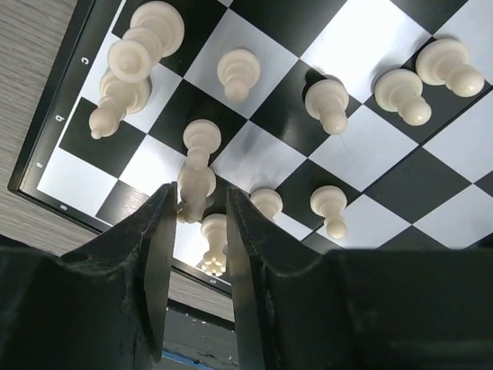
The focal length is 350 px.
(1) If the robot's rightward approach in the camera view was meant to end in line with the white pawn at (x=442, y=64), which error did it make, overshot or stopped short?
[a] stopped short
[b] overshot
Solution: a
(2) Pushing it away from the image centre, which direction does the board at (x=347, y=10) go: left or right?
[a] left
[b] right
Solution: b
